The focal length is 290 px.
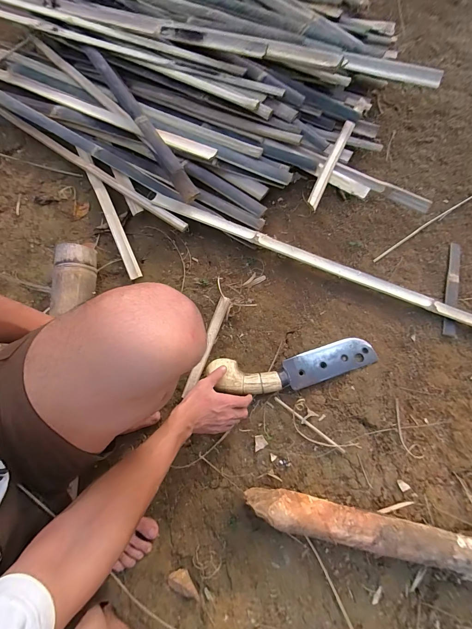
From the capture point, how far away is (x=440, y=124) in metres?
0.821

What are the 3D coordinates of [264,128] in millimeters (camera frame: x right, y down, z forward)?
(70, -459, 709)

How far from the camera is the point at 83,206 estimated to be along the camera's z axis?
2.522 ft

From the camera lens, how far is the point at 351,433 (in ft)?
2.044

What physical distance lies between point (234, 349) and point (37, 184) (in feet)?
2.356

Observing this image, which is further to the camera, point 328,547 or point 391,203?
point 391,203

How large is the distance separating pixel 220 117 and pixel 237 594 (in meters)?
1.059

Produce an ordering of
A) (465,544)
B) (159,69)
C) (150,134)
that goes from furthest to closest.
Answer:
(159,69) → (150,134) → (465,544)

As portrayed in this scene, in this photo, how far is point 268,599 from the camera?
1.820 feet

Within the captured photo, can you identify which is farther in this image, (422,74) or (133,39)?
(133,39)

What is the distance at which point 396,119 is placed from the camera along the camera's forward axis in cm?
82.2

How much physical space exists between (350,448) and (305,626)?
0.329 metres

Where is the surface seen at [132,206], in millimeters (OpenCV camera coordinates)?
(-260, -271, 721)

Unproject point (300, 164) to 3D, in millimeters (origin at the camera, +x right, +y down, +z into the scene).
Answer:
(156, -362, 695)

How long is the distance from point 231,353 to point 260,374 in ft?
0.282

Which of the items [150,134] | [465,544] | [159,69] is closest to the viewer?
[465,544]

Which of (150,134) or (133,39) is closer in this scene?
(150,134)

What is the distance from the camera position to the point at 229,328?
0.675 m

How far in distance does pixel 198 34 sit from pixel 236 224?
483 mm

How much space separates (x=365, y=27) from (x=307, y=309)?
0.818 meters

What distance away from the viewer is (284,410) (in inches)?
24.91

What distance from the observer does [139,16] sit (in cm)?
80.0

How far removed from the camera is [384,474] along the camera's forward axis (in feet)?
2.001
